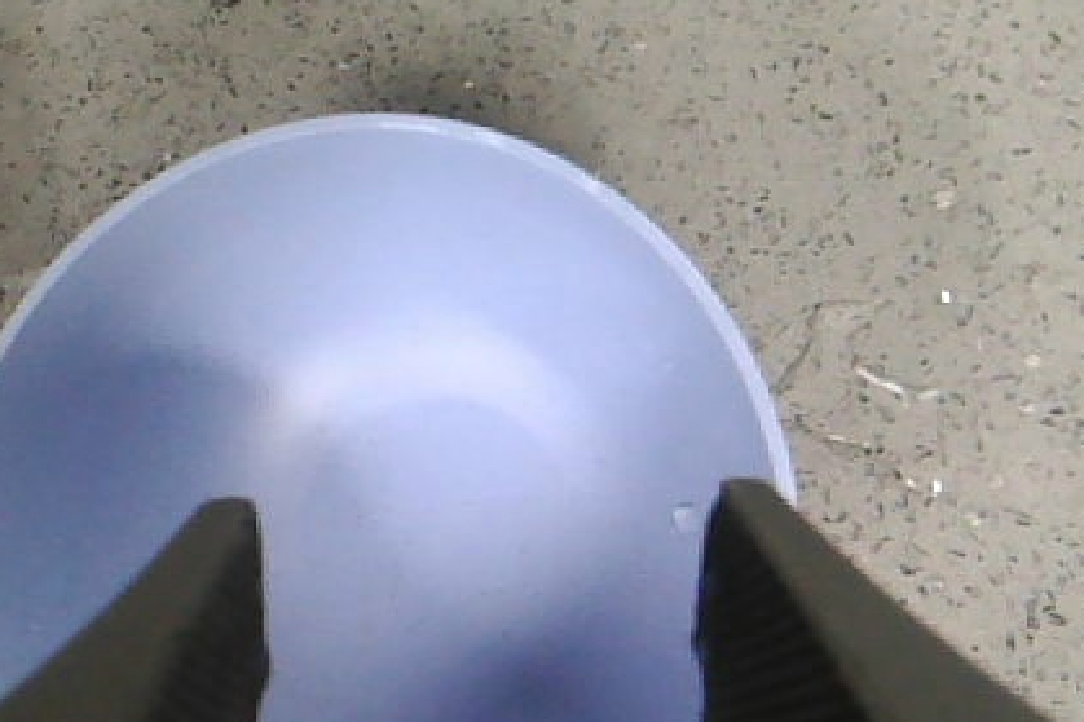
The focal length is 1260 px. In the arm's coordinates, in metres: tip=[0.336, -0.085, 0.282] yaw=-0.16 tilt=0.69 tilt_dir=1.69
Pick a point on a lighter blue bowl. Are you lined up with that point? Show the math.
Lighter blue bowl: at (397, 329)
Where the gripper would land if it went straight down: (660, 600)
Gap right in the image ~ -0.057 m
Gap up in the image ~ 0.062 m
Image right, in the arm's axes = (cos(yaw), sin(yaw)) = (cos(-0.16), sin(-0.16)) = (0.987, -0.159)
Image up, in the arm's axes = (-sin(yaw), cos(yaw)) = (0.159, 0.987)
Move = gap right * image right + gap up * image up = -0.057 * (0.987, -0.159) + 0.062 * (0.159, 0.987) = (-0.046, 0.070) m
Target = tip + move = (0.336, -0.085) + (-0.046, 0.070) = (0.290, -0.015) m
Length of the move = sqrt((-0.046)**2 + 0.070**2) = 0.084 m
Lined up (within 0.02 m)? 0.084 >= 0.02, so no
